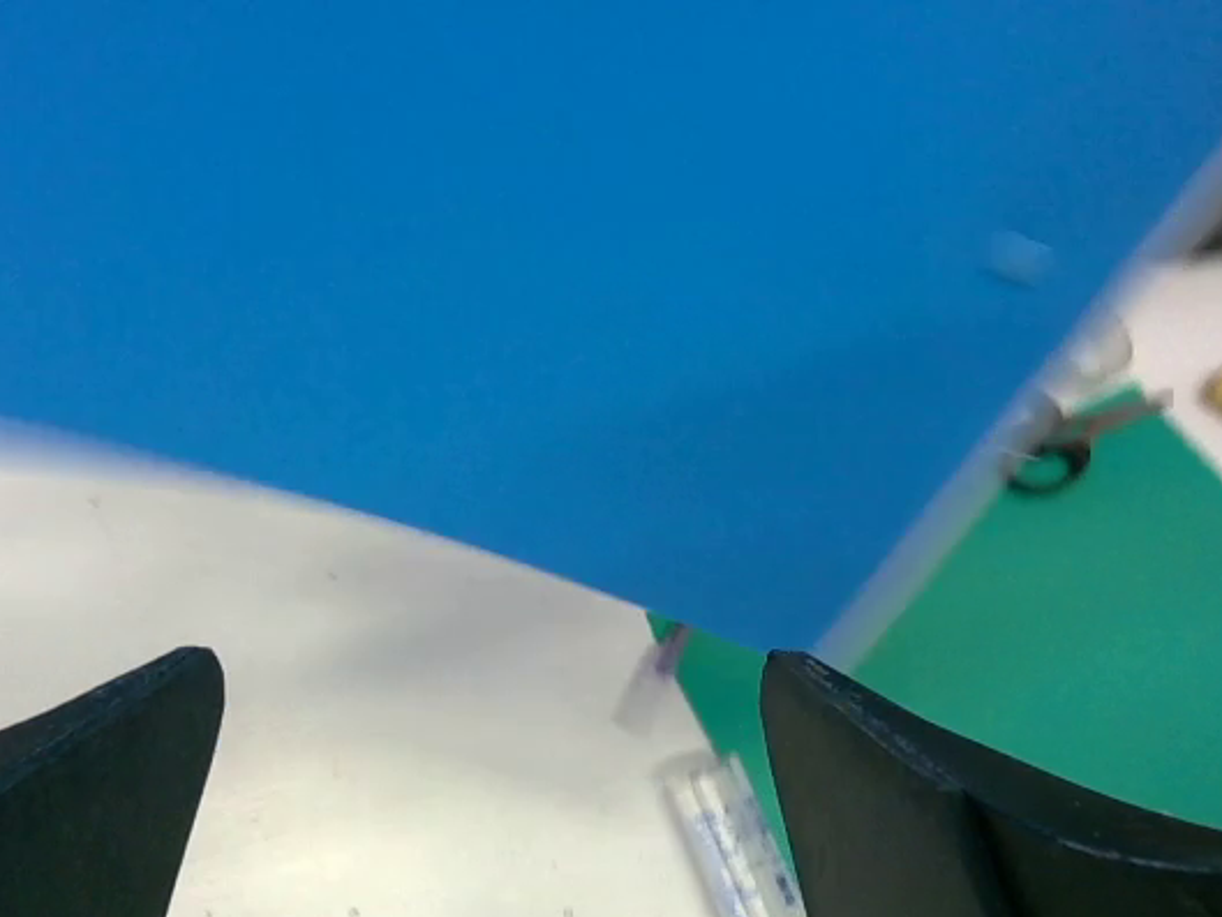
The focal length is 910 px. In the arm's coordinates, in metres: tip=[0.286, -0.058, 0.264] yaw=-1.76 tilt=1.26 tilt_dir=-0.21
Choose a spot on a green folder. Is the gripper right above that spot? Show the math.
Green folder: pixel (1079, 636)
Spot straight below the gripper: (476, 823)
Offset right in the image ≈ 0.295 m
Offset up in the image ≈ 0.088 m
Image right, in the arm's axes = (cos(yaw), sin(yaw)) = (cos(-1.76), sin(-1.76)) = (-0.188, -0.982)
Image up, in the arm's axes = (-sin(yaw), cos(yaw)) = (0.982, -0.188)
Move = offset right × image right + offset up × image up = 0.295 × (-0.188, -0.982) + 0.088 × (0.982, -0.188) = (0.031, -0.306) m
Goal = tip + move = (0.286, -0.058) + (0.031, -0.306) = (0.317, -0.364) m
Distance to move = √(0.031² + (-0.306)²) = 0.308 m
Lined up (within 0.02 m)? 0.308 ≥ 0.02, so no
